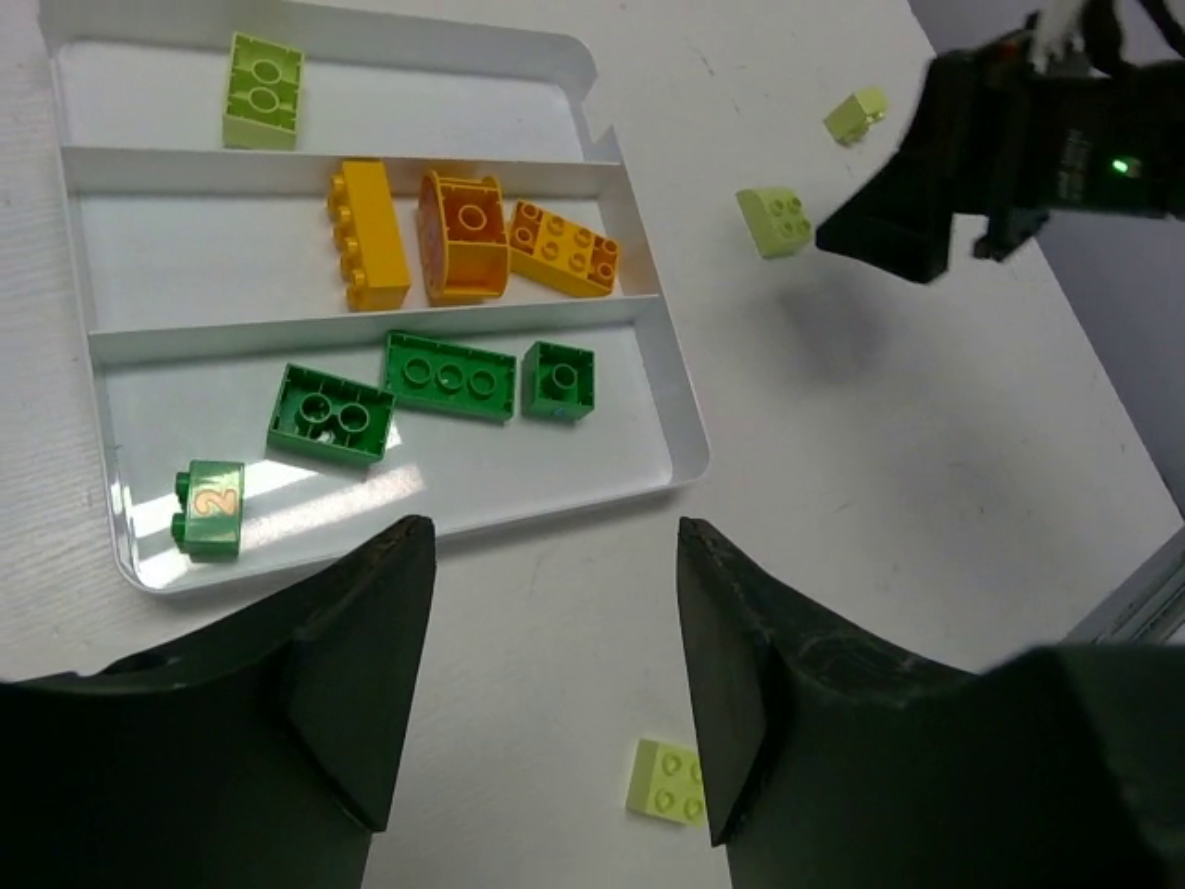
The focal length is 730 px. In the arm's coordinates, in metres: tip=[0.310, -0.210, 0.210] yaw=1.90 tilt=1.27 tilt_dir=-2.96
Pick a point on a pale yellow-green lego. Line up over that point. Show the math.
Pale yellow-green lego: at (669, 782)
Spot straight below the gripper: (370, 628)
Offset right in the picture ~ 0.139 m
Offset up in the picture ~ -0.063 m
Picture right, in the arm's axes = (cos(yaw), sin(yaw)) = (cos(1.90), sin(1.90)) = (-0.323, 0.946)
Picture up, in the arm's axes = (-sin(yaw), cos(yaw)) = (-0.946, -0.323)
Move = offset right * picture right + offset up * picture up = 0.139 * (-0.323, 0.946) + (-0.063) * (-0.946, -0.323) = (0.015, 0.152) m
Target = tip + move = (0.310, -0.210) + (0.015, 0.152) = (0.325, -0.058) m
Length of the move = sqrt(0.015**2 + 0.152**2) = 0.153 m
Lined up to begin with (within 0.02 m)? 0.153 >= 0.02, so no
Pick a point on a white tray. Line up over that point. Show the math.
White tray: at (199, 241)
Spot straight below the gripper: (370, 628)
Offset right in the picture ~ -0.095 m
Offset up in the picture ~ 0.165 m
Picture right, in the arm's axes = (cos(yaw), sin(yaw)) = (cos(1.90), sin(1.90)) = (-0.323, 0.946)
Picture up, in the arm's axes = (-sin(yaw), cos(yaw)) = (-0.946, -0.323)
Move = offset right * picture right + offset up * picture up = -0.095 * (-0.323, 0.946) + 0.165 * (-0.946, -0.323) = (-0.125, -0.143) m
Target = tip + move = (0.310, -0.210) + (-0.125, -0.143) = (0.185, -0.353) m
Length of the move = sqrt((-0.125)**2 + (-0.143)**2) = 0.190 m
Lined up to begin with (within 0.02 m)? 0.190 >= 0.02, so no
